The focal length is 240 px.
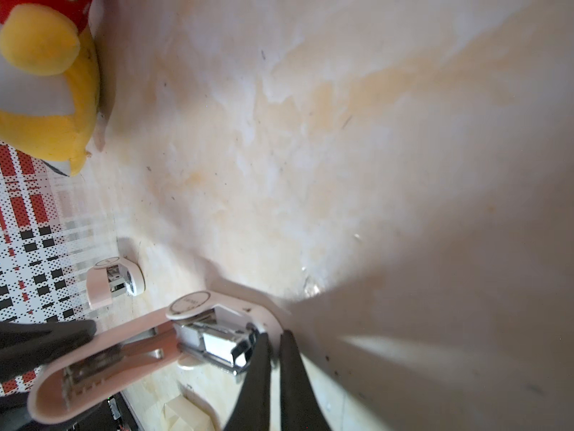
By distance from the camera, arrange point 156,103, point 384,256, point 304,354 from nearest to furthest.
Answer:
point 384,256 → point 304,354 → point 156,103

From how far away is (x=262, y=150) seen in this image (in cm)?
8.6

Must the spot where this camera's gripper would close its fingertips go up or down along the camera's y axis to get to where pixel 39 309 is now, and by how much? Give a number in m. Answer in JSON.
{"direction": "down", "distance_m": 0.183}

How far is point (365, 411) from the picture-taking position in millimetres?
85

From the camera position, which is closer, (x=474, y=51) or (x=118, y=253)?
(x=474, y=51)

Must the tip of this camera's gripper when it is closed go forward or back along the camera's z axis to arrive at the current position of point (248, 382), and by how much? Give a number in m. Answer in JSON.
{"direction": "back", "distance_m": 0.026}

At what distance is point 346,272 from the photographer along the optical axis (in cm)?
7.7

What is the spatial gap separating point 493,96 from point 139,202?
203mm

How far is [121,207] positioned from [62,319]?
68.8cm

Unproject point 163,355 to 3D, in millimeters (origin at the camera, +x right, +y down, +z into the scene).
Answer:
(-63, 66, 119)

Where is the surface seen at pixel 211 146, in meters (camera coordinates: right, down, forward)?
(-0.034, -0.029, 0.105)

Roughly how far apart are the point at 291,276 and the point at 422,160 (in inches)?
2.25

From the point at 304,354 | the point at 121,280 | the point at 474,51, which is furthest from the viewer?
the point at 121,280

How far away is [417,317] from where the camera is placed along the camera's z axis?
0.067m

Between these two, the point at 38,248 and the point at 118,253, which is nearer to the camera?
the point at 118,253

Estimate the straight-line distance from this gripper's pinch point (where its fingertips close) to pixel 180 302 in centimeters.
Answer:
5.8

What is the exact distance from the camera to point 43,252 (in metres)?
0.596

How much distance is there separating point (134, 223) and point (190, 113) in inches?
5.26

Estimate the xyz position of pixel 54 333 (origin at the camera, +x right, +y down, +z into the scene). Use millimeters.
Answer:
(-106, 50, 104)

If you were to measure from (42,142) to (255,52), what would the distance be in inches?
6.89

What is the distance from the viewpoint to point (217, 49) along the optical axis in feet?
0.295

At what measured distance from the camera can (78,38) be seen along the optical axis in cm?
12.3

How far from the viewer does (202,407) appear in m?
0.185

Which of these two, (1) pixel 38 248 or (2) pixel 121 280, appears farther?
(1) pixel 38 248

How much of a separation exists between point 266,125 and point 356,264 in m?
0.052

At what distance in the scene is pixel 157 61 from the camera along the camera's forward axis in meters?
0.120

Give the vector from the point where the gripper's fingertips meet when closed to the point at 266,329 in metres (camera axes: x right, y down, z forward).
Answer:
(-0.002, -0.005, 0.004)
